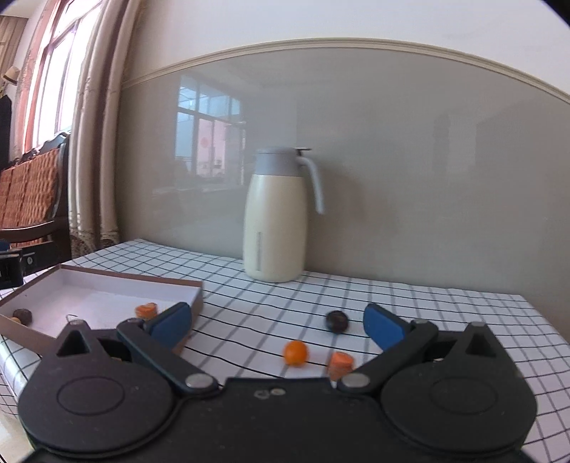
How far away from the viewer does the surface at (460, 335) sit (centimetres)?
Close to 7.6 cm.
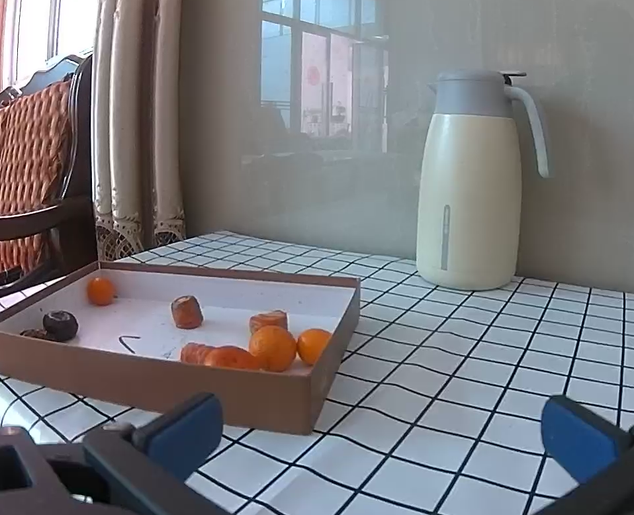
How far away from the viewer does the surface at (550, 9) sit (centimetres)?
Close to 55.3 cm.
